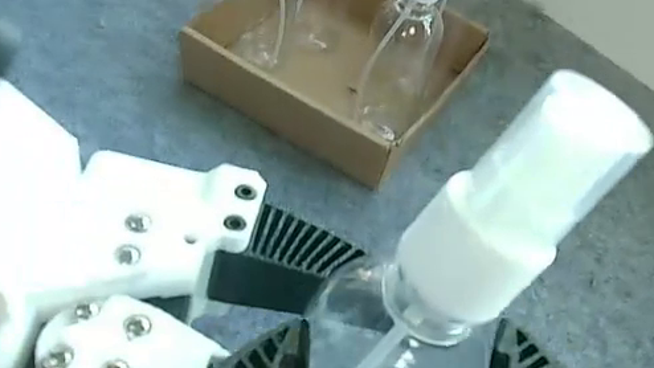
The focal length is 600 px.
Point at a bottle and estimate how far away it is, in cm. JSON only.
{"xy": [407, 31], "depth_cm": 32.2}
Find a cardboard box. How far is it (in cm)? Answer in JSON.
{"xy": [303, 99], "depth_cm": 34.2}
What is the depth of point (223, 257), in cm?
13.7
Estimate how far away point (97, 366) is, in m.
0.109
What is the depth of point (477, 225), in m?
0.096
